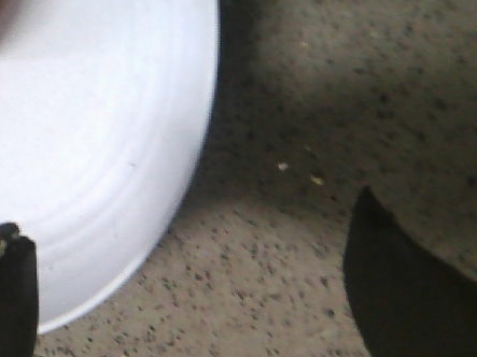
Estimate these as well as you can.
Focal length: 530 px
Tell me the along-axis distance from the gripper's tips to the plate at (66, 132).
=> 0.084 meters
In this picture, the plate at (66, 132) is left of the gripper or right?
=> left
